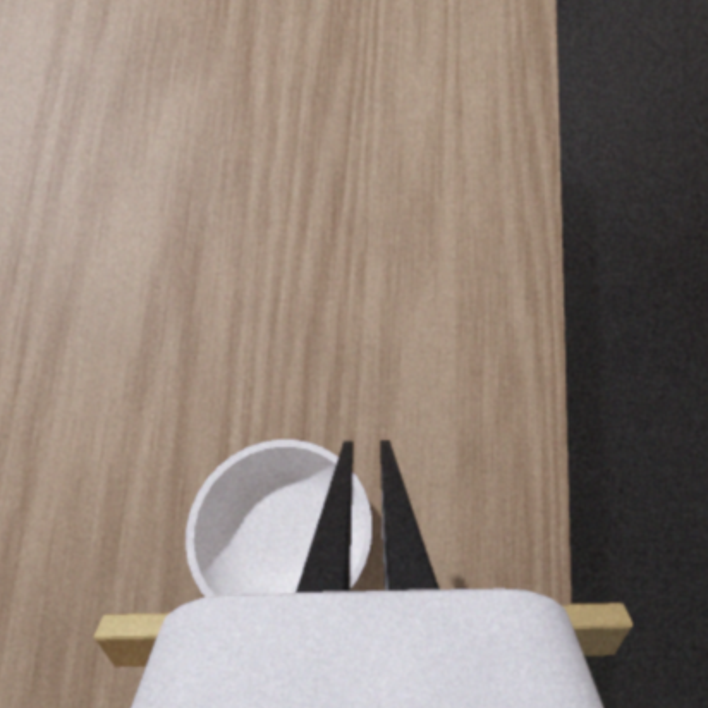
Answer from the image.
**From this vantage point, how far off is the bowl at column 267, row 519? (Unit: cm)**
21.9 cm

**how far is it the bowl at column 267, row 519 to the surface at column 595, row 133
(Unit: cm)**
134.6 cm

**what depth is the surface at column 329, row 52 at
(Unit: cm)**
29.4 cm

